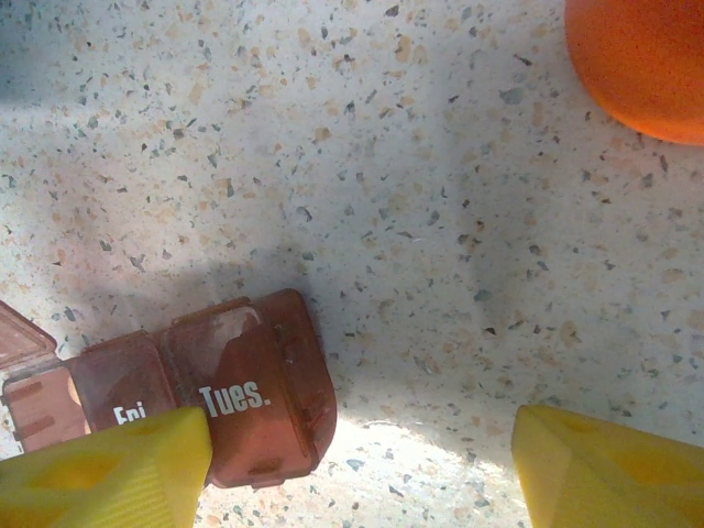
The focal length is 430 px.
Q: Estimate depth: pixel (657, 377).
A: 3.5 in
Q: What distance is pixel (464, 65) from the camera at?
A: 3.6 in
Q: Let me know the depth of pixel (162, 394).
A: 3.8 in
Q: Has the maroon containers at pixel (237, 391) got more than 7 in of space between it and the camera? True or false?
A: false
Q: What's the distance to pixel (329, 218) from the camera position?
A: 4.1 in
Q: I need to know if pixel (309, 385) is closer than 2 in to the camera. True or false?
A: false
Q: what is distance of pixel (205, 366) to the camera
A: 3.6 in
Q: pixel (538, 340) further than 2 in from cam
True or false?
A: true
